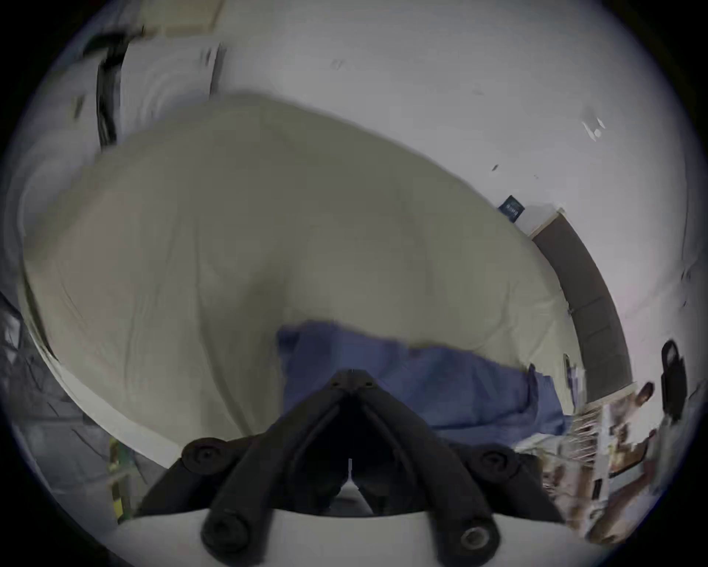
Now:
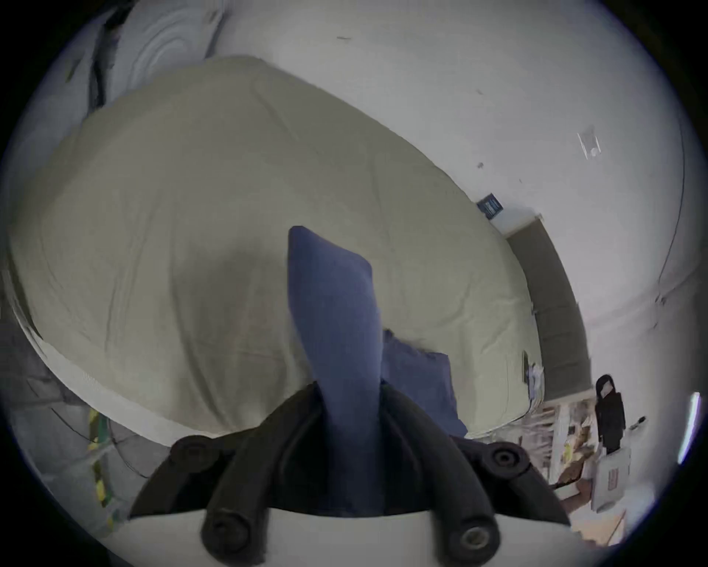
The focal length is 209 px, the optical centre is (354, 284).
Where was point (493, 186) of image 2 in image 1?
[510, 187]
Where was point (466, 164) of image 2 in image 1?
[482, 169]
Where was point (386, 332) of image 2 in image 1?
[436, 349]
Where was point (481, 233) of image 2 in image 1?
[509, 237]
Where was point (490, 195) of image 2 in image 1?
[510, 197]
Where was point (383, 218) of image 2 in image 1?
[416, 230]
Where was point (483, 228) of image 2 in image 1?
[509, 232]
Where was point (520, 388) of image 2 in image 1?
[564, 393]
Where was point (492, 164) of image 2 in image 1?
[507, 165]
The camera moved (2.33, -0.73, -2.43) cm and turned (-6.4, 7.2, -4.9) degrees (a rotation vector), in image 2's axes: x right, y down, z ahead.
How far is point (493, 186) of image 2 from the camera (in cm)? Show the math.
In image 1: (510, 187)
Lens distortion: too large to triangulate
Estimated depth ≈ 101.8 cm
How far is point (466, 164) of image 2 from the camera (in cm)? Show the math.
In image 1: (482, 169)
Lens distortion: too large to triangulate
Estimated depth ≈ 95.3 cm
